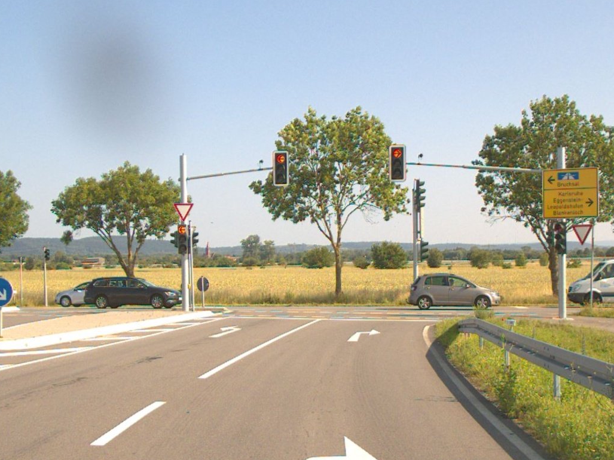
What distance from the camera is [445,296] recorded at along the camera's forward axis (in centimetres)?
4373

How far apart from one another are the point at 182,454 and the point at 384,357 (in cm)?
1120

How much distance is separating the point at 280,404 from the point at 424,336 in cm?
1487

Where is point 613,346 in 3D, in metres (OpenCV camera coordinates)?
(8.64, 3.12, 27.25)

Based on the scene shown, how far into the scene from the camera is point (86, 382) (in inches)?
540

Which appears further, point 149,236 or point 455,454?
point 149,236

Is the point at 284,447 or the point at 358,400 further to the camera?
the point at 358,400

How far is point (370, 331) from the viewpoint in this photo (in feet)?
89.5

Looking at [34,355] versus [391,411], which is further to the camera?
[34,355]

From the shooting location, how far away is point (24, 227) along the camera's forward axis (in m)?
68.2

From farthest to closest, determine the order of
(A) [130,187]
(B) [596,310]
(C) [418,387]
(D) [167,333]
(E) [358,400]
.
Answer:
(A) [130,187]
(B) [596,310]
(D) [167,333]
(C) [418,387]
(E) [358,400]

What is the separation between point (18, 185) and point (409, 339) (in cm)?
5286

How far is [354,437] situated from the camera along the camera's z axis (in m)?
9.22

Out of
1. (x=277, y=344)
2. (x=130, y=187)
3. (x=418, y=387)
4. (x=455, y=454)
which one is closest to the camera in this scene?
(x=455, y=454)

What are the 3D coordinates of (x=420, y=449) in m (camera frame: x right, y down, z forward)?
(1.02, 1.88, 8.63)

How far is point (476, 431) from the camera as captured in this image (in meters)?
9.76

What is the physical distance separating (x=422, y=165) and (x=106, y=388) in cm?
2577

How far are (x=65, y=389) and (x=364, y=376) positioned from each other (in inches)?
190

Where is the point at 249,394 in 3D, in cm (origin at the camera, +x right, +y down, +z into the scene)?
(-75, 204, 1247)

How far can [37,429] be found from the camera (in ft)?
30.5

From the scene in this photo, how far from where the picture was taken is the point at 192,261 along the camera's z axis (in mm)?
36089

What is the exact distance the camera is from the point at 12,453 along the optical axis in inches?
321

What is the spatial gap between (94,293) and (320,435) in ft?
124
